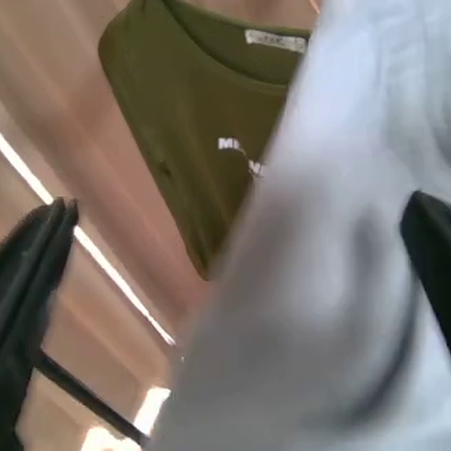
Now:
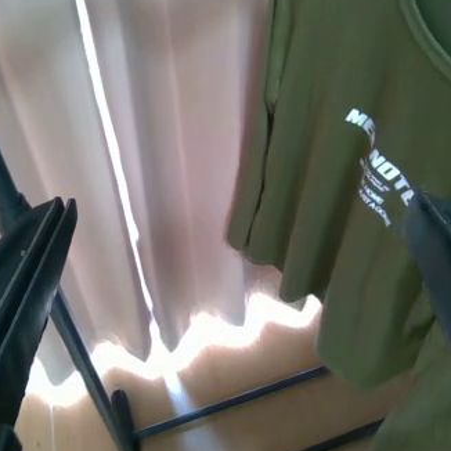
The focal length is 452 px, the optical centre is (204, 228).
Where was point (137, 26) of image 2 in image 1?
[43, 148]
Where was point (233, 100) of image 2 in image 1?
[146, 165]
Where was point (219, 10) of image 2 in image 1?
[98, 109]
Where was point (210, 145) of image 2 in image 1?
[147, 205]
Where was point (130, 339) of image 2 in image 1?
[166, 384]
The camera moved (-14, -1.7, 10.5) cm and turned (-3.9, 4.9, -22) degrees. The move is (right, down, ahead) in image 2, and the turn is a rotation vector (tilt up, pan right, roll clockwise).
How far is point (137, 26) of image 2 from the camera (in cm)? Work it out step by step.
Same point in image 1: (43, 148)
Lens distortion: small
With the camera's turn undone = (43, 148) rotated by (3.9, -4.9, 22) degrees = (46, 48)
Disparity in x = 46 - 137 = -91 px
Pixels from centre = 46 - 204 = -158 px
Depth = (focal length * move right - pixels from centre * move ahead) / disparity = (452 * (-14) - (-158) * 10.5) / (-91) = (-6328 - (-1659)) / (-91) = -4669 / (-91) = 51.3 cm
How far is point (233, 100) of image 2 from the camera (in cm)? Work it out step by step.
Same point in image 1: (146, 165)
Lens distortion: small
With the camera's turn undone = (146, 165) rotated by (3.9, -4.9, 22) degrees = (141, 108)
Disparity in x = 141 - 233 = -92 px
Pixels from centre = 141 - 204 = -63 px
Depth = (focal length * move right - pixels from centre * move ahead) / disparity = (452 * (-14) - (-63) * 10.5) / (-92) = (-6328 - (-661.5)) / (-92) = -5666.5 / (-92) = 61.6 cm
